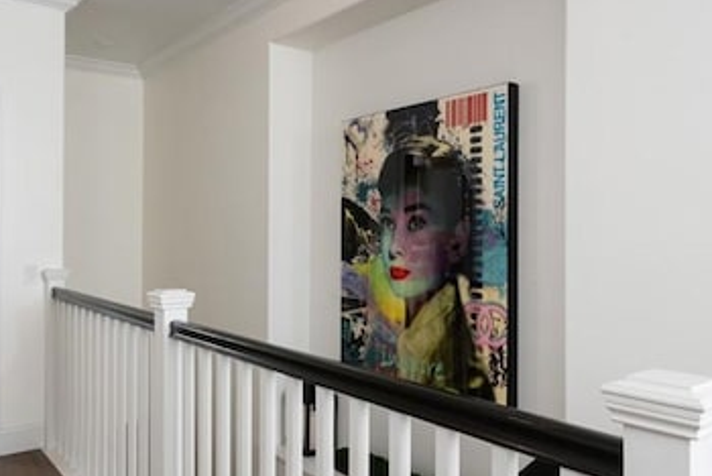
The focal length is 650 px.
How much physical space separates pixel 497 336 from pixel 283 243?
1461 mm

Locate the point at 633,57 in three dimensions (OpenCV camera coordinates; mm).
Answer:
(835, -545, 2016)

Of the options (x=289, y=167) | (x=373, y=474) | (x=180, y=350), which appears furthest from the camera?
(x=289, y=167)

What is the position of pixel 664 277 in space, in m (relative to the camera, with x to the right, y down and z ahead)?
(0.89, 0.11, 1.94)

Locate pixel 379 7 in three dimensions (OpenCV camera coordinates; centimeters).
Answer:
(11, -110, 310)

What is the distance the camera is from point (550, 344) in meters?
2.53

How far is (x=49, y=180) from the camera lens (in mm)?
3582

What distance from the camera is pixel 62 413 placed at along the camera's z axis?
3.26 meters

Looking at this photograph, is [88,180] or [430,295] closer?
[430,295]

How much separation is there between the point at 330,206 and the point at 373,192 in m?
0.43

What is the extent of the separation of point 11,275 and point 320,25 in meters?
2.13

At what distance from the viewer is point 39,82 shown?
3.56m

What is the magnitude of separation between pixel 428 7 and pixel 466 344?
1.56 m

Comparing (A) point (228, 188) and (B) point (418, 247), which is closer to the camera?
(B) point (418, 247)

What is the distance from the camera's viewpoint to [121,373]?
8.40 ft

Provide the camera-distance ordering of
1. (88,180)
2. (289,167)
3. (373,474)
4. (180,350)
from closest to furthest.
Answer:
(180,350), (373,474), (289,167), (88,180)

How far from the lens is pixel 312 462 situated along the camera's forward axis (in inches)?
134

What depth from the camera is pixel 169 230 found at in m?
4.70

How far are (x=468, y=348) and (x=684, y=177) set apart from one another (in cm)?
115

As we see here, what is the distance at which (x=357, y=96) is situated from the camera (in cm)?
348

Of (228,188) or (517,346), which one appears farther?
(228,188)

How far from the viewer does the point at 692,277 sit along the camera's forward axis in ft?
6.16

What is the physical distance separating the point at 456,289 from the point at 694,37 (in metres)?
1.32
